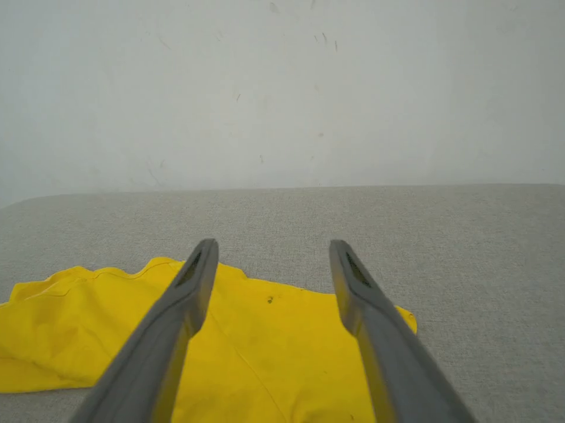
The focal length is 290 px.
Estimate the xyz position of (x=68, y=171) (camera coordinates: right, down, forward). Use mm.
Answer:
(-528, -98, 693)

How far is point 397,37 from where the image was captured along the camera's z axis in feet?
1.525

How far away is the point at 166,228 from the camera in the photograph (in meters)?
0.394

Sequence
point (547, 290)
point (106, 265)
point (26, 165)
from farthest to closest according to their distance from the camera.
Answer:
point (26, 165) > point (106, 265) > point (547, 290)

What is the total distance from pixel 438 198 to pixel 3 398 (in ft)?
1.730

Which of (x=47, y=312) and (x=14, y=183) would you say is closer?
(x=47, y=312)

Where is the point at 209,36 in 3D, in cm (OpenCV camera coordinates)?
(-12.5, -30.2, 48.8)

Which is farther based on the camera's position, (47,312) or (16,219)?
(16,219)

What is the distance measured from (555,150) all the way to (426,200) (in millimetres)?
353

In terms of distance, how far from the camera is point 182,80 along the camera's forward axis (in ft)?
1.757

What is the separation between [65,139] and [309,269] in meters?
0.660

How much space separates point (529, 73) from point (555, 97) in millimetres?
70

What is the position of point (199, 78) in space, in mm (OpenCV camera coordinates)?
(-154, -248, 531)

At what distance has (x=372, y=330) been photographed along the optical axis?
0.235ft

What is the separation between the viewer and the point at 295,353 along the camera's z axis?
223mm

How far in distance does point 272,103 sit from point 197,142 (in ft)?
0.597

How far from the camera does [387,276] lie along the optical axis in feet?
0.962

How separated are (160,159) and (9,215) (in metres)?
0.293

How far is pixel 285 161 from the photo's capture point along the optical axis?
0.616 meters

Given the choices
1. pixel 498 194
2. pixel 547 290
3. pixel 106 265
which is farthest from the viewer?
pixel 498 194

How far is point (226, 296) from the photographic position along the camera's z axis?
0.907 ft

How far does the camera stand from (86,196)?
54.1cm

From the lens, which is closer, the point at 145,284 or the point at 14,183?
the point at 145,284
